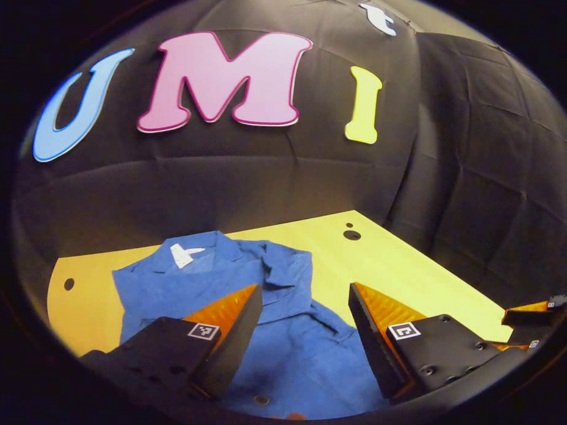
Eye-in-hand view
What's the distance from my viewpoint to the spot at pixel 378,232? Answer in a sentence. The depth is 54.1 cm.
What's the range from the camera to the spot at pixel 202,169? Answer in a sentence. That's 39.5 cm.
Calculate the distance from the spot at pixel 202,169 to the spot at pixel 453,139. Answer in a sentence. It comes to 90.9 cm.
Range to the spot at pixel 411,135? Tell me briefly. Depth: 62.7 cm.
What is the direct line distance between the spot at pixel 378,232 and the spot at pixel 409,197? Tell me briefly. Looks like 35.6 cm.
